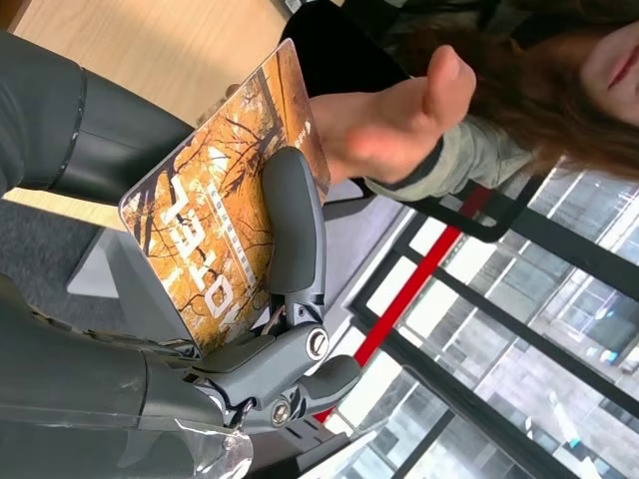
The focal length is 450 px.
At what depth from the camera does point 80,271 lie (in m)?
1.744

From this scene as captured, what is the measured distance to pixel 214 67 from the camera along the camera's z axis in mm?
594

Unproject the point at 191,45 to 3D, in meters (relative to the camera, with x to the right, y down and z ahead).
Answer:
(-0.162, -0.246, 0.548)

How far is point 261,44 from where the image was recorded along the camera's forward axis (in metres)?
0.630

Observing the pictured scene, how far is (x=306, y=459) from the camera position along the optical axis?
3.902 ft

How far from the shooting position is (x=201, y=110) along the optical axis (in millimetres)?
622

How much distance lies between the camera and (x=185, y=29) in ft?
1.735

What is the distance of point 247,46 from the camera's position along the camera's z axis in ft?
2.012

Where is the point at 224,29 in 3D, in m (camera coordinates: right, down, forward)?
(-0.125, -0.274, 0.568)

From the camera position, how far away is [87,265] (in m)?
1.749

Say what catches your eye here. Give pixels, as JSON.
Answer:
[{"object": "room key", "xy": [229, 205]}]
